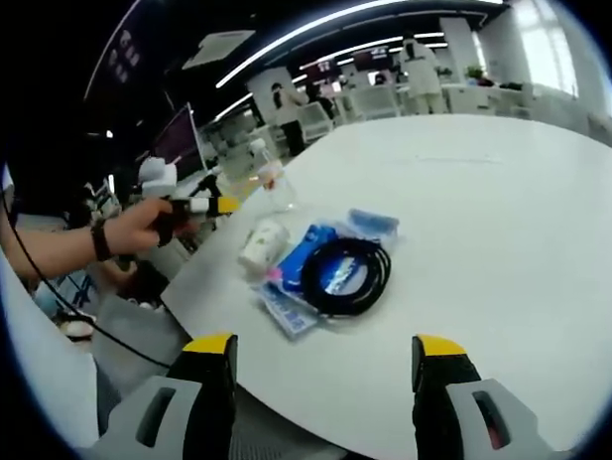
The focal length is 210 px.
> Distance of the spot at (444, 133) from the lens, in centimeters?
55.0 cm
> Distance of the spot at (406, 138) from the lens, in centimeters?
61.2 cm
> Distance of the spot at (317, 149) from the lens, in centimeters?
84.6 cm
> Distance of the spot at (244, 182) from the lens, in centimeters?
351.9 cm
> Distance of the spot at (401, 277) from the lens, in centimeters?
24.0 cm
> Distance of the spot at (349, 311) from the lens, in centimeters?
21.5 cm
